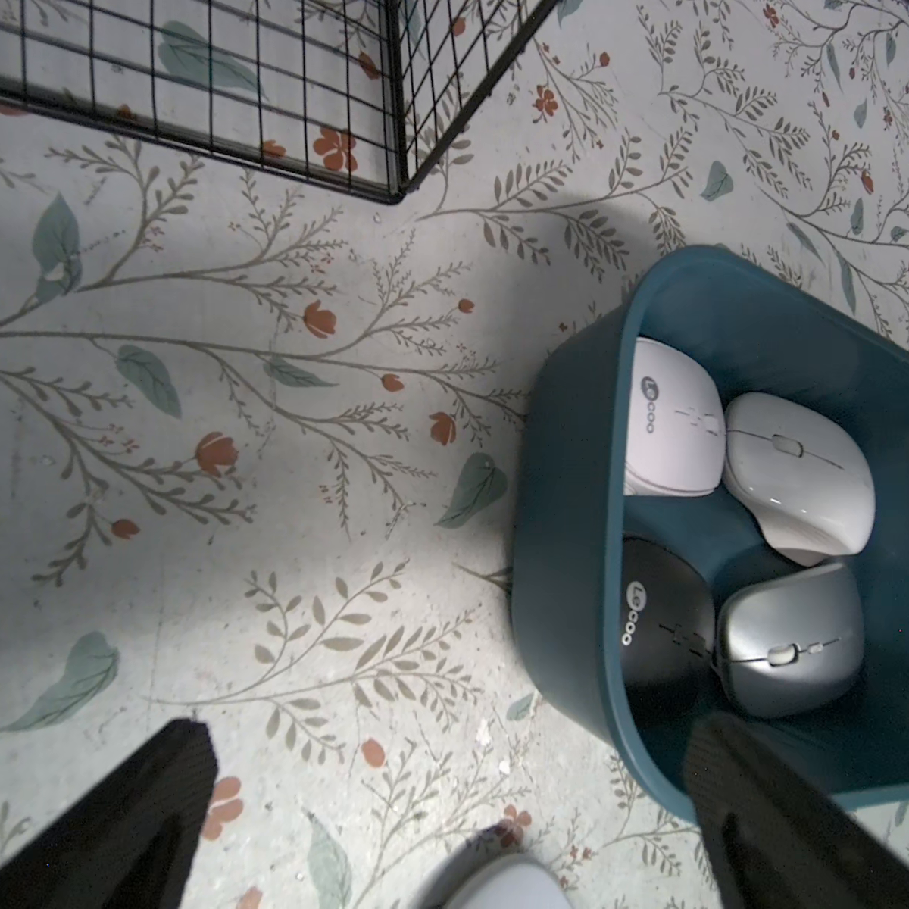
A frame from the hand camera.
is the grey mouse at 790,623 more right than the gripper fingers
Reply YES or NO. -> YES
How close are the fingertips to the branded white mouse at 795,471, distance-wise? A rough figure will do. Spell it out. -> Twenty-two centimetres
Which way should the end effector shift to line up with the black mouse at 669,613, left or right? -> Right
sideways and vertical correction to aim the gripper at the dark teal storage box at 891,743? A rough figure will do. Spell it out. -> Nineteen centimetres right, then eleven centimetres down
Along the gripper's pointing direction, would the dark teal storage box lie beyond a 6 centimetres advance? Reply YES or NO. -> YES
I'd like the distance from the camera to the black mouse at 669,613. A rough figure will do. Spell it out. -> Eighteen centimetres
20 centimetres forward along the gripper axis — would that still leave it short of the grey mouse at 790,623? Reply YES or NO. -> NO
